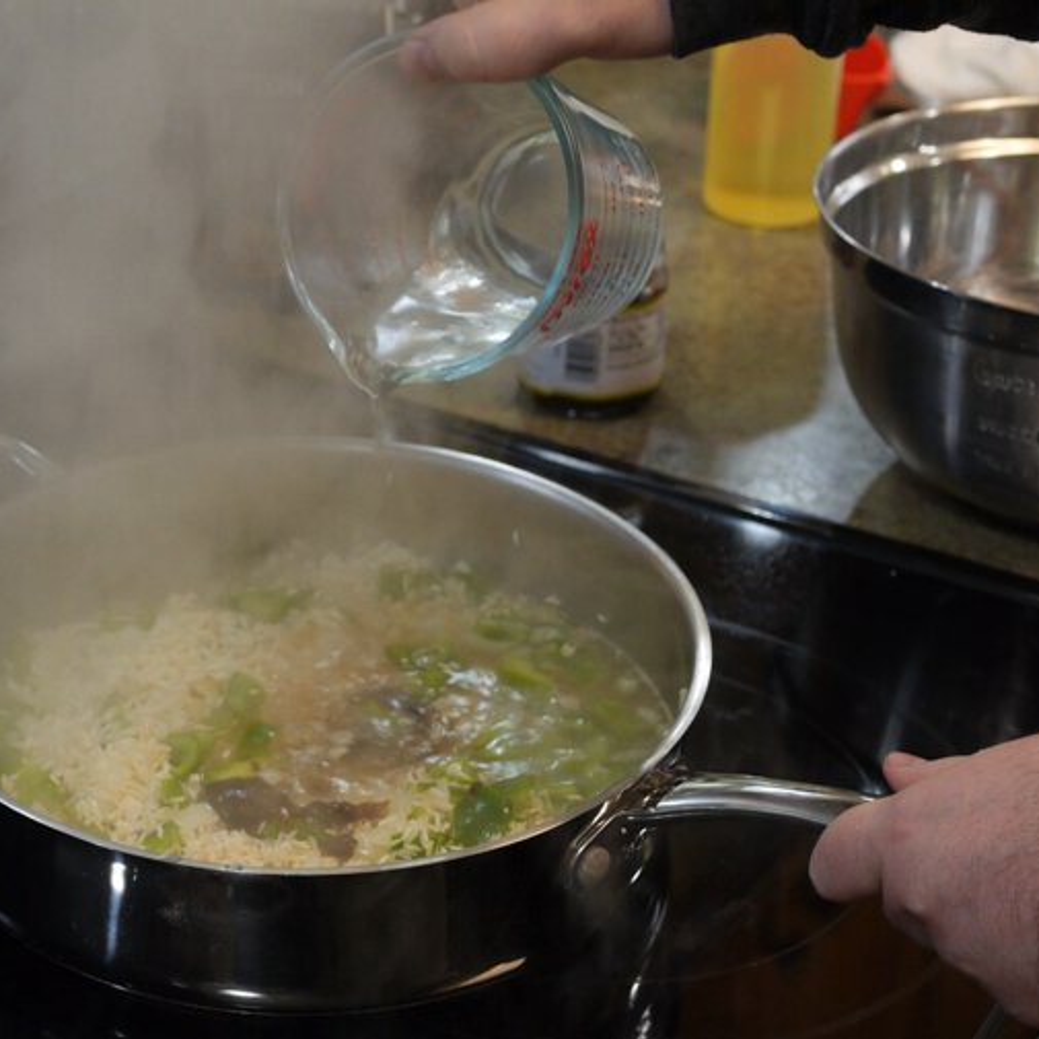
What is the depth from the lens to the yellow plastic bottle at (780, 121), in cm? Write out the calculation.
Edge pixels: (771, 36), (771, 229)
Physical span across the view ≈ 17.0 cm
Apparent span = 229 − 36 = 193 px
Focal length ≈ 1780 px
Depth = focal length × physical span / apparent span = 1780 × 17.0 / 193 = 156.8 cm
